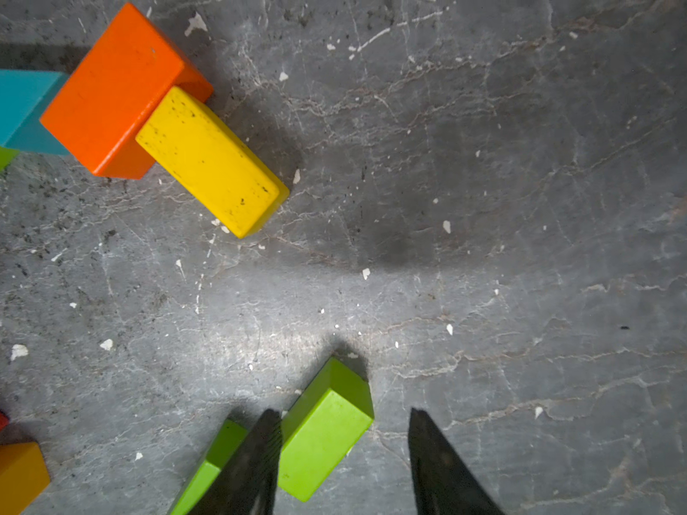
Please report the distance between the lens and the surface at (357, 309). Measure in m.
0.167 meters.
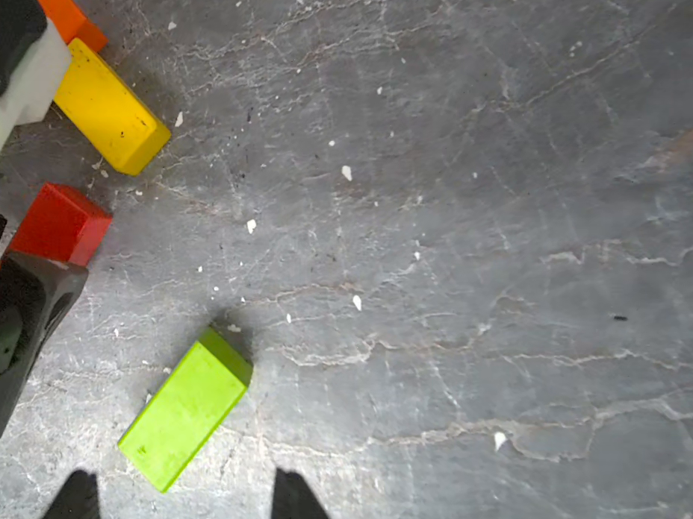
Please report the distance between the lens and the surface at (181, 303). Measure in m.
0.242 meters.
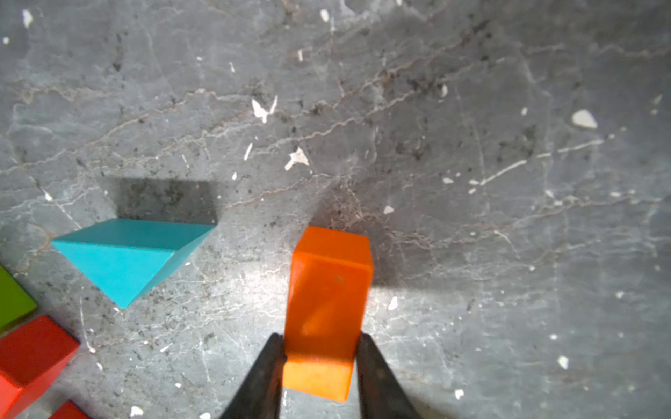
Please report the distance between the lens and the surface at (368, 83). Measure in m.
0.093 meters.
